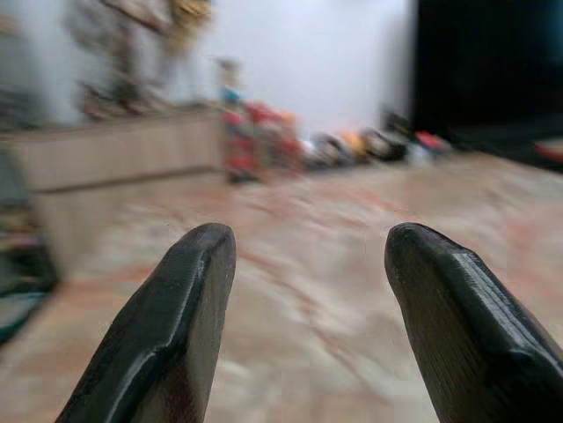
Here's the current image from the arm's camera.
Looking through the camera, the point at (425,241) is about 0.084 meters away.
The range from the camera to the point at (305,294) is 0.387 meters.
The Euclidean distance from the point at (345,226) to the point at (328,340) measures 0.252 meters.
